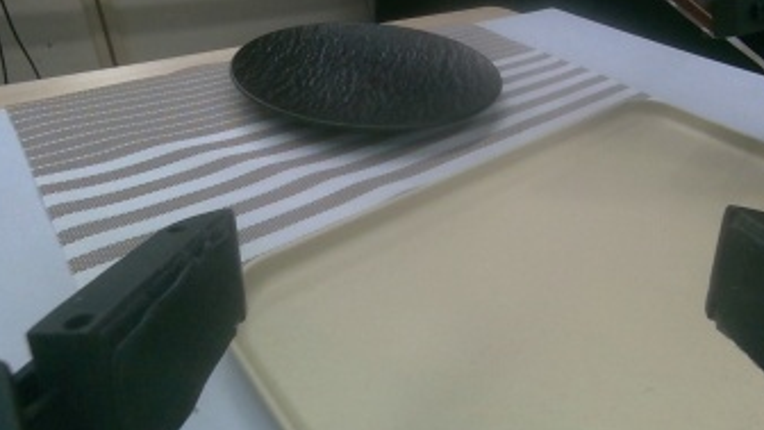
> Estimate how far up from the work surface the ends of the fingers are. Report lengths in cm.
9.7 centimeters
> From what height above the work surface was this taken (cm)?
16.8 centimeters
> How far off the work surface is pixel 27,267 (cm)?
0.0 centimeters
